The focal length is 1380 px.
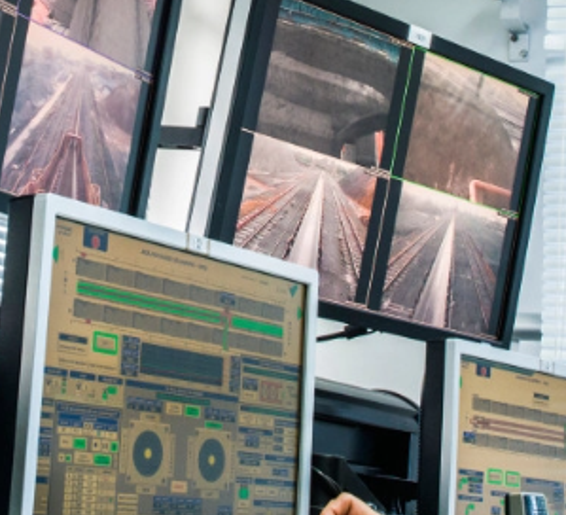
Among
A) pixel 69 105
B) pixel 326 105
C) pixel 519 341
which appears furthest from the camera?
pixel 519 341

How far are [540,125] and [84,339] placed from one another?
1.34 meters

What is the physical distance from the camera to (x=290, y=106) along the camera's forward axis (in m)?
2.11

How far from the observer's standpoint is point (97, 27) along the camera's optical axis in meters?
1.88

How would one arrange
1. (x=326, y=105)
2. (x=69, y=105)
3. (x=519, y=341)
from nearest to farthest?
(x=69, y=105)
(x=326, y=105)
(x=519, y=341)

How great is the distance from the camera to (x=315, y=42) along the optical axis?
2.14m

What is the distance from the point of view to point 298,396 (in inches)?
67.0

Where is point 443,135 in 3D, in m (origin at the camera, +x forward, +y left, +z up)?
(2.33, -0.27, 0.21)

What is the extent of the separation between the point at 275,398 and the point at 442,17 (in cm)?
187

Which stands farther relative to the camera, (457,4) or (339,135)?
(457,4)

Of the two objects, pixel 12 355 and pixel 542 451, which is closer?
pixel 12 355

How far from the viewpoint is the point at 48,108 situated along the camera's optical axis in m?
1.79

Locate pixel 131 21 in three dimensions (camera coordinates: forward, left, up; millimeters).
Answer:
(1946, 215, 334)

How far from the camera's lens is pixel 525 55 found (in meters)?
3.21

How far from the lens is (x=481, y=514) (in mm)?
2030

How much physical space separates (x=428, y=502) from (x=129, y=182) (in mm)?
616

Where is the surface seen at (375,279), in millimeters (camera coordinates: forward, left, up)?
(2206, -148, -34)

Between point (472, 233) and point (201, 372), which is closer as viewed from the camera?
point (201, 372)

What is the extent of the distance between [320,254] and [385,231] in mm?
151

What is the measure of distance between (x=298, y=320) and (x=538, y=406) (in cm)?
62

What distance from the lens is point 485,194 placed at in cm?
241

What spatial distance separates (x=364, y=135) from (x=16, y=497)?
1.07m

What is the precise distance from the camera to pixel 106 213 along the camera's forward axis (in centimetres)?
143
